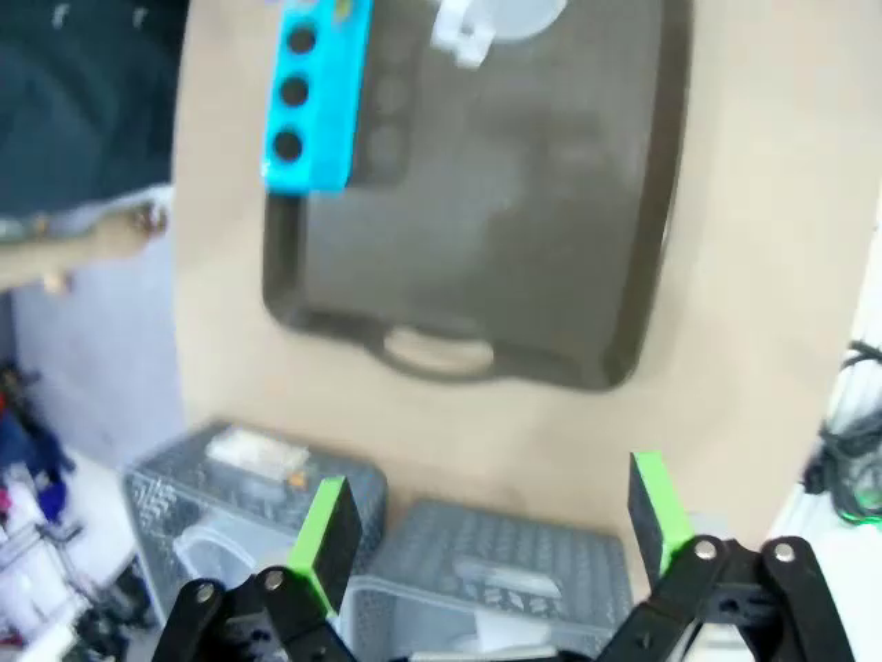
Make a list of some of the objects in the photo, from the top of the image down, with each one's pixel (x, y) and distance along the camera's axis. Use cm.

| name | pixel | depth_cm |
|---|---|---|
| blue rack with holes | [313, 109] | 29.2 |
| dark brown tray | [518, 203] | 33.8 |
| white plastic part | [241, 448] | 42.3 |
| black cable | [849, 462] | 42.2 |
| gray plastic basket | [192, 513] | 46.4 |
| gray plastic basket | [434, 584] | 32.4 |

